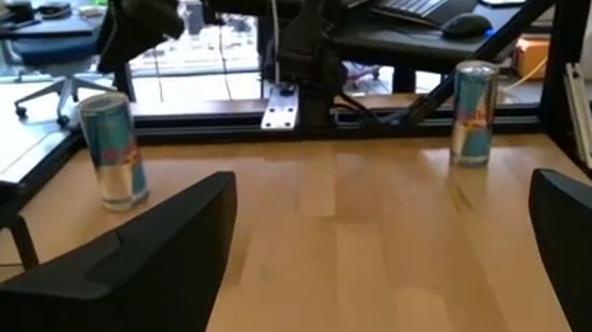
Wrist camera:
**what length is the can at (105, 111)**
5.4 inches

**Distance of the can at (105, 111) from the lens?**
20.2 inches

